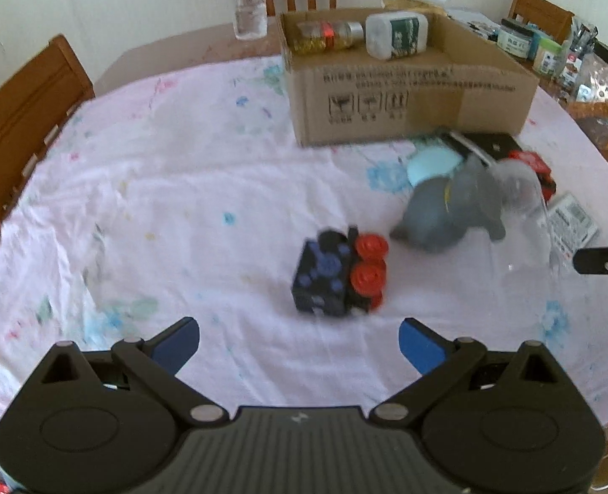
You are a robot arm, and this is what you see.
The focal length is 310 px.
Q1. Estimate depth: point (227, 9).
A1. about 0.994 m

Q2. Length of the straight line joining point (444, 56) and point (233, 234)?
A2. about 0.409 m

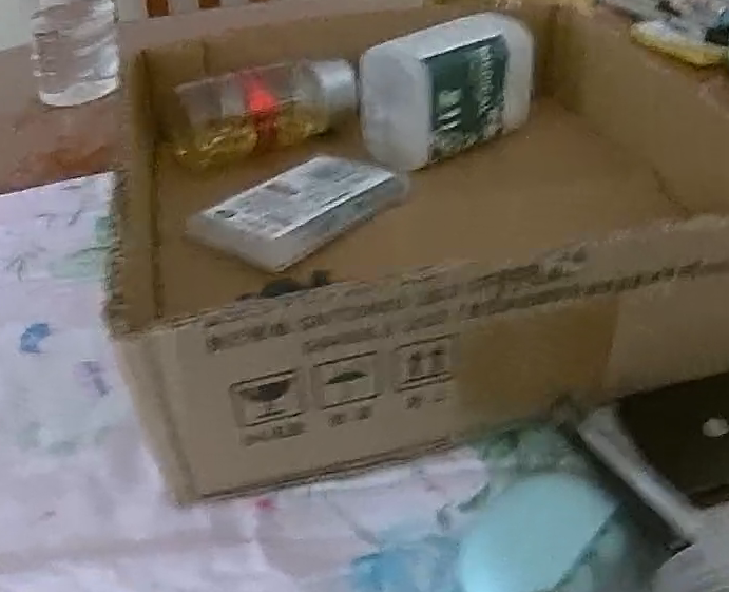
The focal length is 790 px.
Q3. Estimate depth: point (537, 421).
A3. about 0.271 m

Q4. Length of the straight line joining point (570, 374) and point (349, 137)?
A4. about 0.207 m

